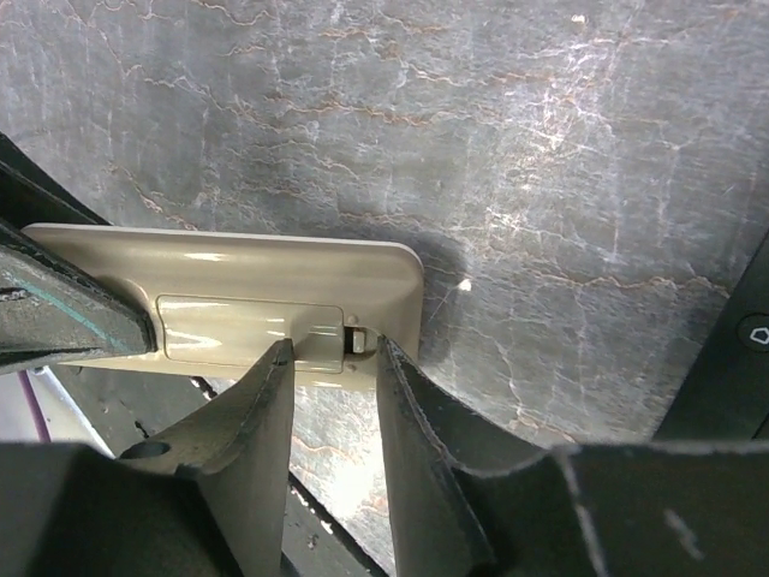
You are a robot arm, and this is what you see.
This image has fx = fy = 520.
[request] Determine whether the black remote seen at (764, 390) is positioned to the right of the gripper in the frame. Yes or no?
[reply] yes
